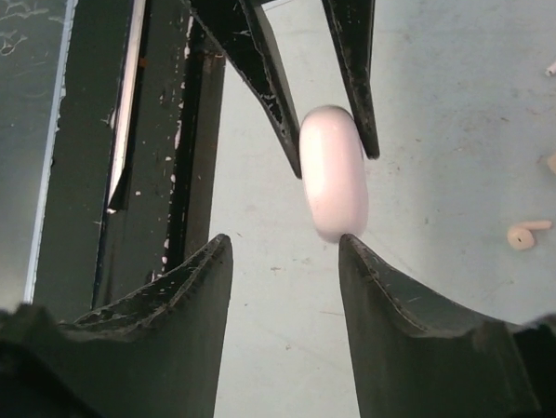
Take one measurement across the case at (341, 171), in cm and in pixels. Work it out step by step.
True span ≈ 2.2 cm
Edge pixels: (302, 178), (364, 168)
Span in pixels = sqrt((364 - 302)^2 + (178 - 168)^2) = 63 px
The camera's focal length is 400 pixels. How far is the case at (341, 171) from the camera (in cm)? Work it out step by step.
Depth = focal length * true span / span in pixels = 400 * 2.2 / 63 = 14.0 cm
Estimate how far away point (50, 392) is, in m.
0.044
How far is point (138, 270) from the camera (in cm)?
32.8
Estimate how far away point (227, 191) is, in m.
0.325
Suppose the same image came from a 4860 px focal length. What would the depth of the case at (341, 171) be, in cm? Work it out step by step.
Depth = focal length * true span / span in pixels = 4860 * 2.2 / 63 = 169.7 cm
